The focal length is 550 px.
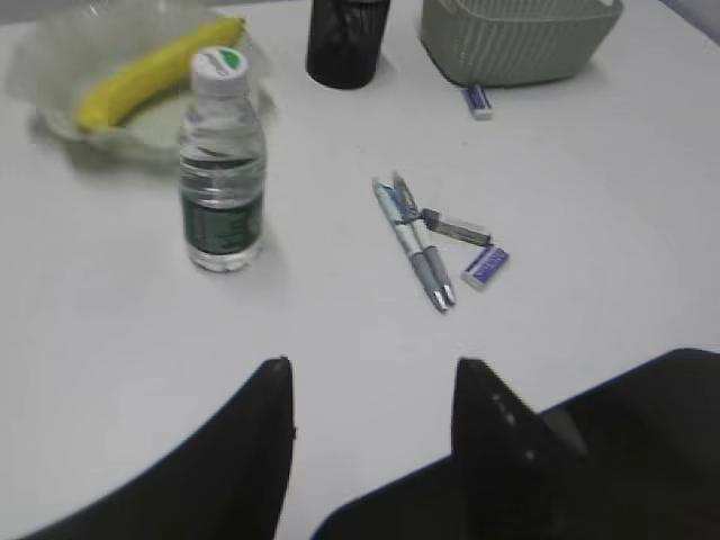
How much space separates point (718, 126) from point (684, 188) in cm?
14.4

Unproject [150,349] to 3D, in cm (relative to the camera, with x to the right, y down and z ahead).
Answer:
(-14.2, 6.8, 37.5)

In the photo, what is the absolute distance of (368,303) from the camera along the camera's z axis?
42.7 centimetres

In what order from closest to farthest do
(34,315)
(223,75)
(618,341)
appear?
(223,75) → (34,315) → (618,341)

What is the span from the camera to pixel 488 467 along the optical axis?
92 mm

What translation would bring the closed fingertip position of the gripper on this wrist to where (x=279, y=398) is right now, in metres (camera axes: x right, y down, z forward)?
(-0.017, -0.008, -0.019)

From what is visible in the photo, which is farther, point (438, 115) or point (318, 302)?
point (438, 115)

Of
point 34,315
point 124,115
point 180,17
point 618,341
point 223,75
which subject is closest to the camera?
point 223,75

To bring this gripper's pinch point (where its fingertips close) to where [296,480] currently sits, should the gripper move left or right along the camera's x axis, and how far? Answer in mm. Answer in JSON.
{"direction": "left", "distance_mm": 42}

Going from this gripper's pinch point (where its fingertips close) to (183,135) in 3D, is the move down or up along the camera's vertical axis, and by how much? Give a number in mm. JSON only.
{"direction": "up", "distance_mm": 103}

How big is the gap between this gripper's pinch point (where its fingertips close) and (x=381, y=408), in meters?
0.268

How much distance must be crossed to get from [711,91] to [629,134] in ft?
0.596

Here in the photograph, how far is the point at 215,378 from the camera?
14.57 inches

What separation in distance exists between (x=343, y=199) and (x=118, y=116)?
205 mm

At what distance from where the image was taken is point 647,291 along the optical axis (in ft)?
1.580

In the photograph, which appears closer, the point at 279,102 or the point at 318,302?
the point at 318,302

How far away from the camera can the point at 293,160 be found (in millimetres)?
509

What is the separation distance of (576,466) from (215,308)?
0.351 meters

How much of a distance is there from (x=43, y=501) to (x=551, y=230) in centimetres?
43.3

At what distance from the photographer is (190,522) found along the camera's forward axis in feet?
0.206

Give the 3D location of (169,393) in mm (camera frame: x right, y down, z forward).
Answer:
(-123, 93, 359)

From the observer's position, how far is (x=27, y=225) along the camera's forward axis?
42.0cm

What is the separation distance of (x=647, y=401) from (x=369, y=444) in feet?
0.713

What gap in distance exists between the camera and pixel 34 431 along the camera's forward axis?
1.087 ft

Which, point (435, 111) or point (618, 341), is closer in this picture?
point (618, 341)

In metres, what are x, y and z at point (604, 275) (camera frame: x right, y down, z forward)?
(0.213, 0.023, 0.485)

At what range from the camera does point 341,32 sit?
0.539m
